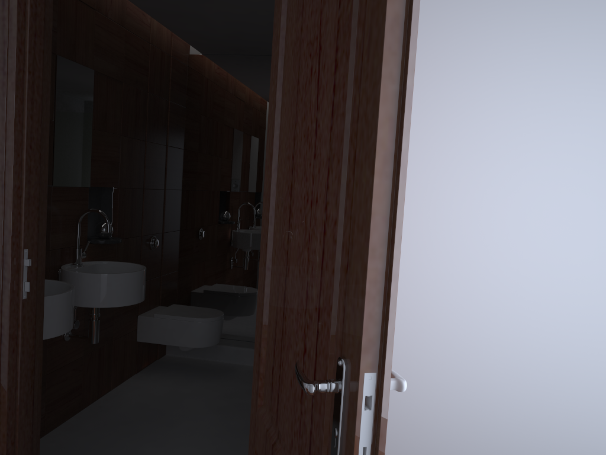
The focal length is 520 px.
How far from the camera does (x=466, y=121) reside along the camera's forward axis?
121cm

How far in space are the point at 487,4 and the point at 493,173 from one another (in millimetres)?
381

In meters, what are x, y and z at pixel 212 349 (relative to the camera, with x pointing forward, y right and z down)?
(3.98, -0.68, 0.92)

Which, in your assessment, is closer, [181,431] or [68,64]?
[68,64]

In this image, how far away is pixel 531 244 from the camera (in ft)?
3.93

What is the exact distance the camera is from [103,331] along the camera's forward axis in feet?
10.4

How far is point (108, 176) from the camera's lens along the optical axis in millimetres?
3076

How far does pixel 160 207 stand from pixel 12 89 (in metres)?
2.44

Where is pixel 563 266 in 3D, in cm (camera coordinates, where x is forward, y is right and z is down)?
(119, 59, 9)

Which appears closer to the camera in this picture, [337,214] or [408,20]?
[408,20]

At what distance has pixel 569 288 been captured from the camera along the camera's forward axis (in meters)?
1.19

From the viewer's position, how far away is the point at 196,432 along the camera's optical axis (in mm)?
2817

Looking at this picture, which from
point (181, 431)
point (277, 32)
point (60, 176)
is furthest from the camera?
point (181, 431)

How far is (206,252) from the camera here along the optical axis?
4110 mm

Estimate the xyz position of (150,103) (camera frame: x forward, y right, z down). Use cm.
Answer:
(350, -102, -83)

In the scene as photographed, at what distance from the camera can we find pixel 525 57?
3.86ft

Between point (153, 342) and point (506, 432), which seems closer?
point (506, 432)

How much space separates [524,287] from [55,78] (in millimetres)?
2337

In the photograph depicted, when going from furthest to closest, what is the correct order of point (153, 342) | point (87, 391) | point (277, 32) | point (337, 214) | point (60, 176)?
point (153, 342) > point (87, 391) > point (60, 176) > point (277, 32) > point (337, 214)

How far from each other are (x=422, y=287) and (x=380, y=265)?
68 cm

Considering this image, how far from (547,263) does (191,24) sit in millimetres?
2806

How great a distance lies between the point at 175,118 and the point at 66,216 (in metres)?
1.43

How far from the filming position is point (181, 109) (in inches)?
157
